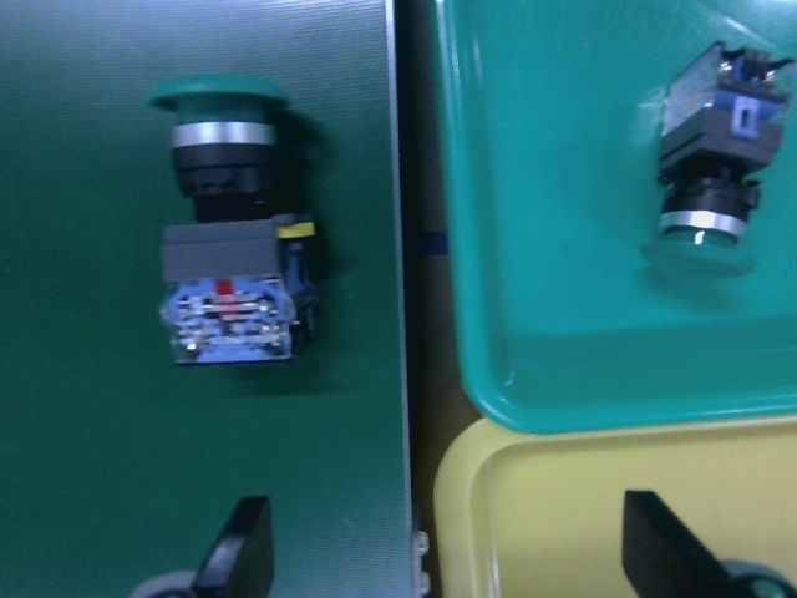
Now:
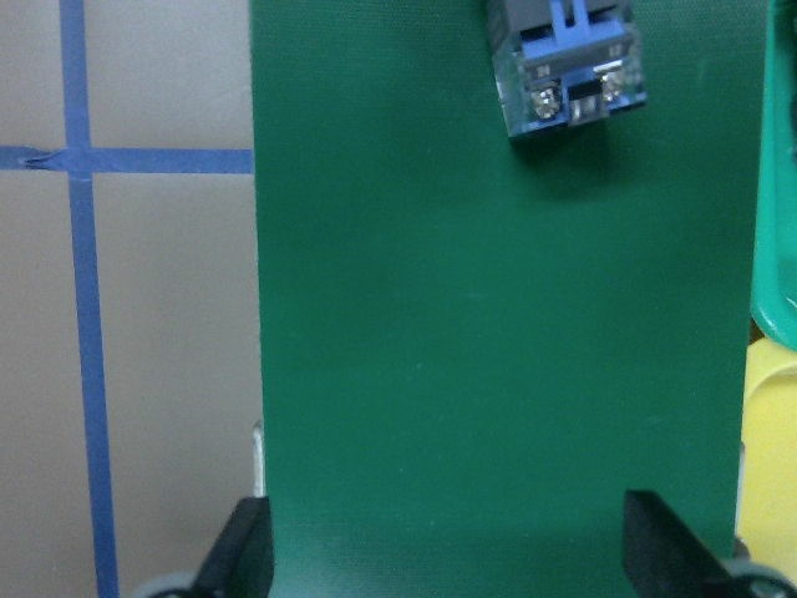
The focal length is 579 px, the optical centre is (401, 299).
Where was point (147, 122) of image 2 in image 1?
out of view
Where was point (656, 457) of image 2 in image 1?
[327, 546]
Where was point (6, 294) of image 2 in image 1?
out of view
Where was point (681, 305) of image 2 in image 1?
[338, 404]
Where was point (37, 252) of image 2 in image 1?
out of view
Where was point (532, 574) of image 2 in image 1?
out of view
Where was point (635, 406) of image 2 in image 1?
[303, 498]
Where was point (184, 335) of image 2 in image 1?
out of view
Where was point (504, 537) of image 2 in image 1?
out of view
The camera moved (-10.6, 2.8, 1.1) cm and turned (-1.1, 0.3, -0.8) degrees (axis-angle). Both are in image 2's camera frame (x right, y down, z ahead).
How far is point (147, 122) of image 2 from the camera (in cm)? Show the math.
Same point in image 1: out of view, so can't triangulate
Depth ≈ 23.9 cm
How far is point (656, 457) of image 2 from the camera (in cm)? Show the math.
Same point in image 1: (327, 546)
Lens distortion: small
Corrected for the turn = (327, 546) rotated by (1.1, -0.3, 0.8) degrees = (321, 532)
Shift in x = 321 - 656 = -335 px
Pixels from centre = 321 - 401 = -80 px
Depth = (focal length × move right - pixels from centre × move ahead) / shift = (579 × (-10.6) - (-80) × 1.1) / (-335) = (-6137.4 - (-88)) / (-335) = -6049.4 / (-335) = 18.1 cm
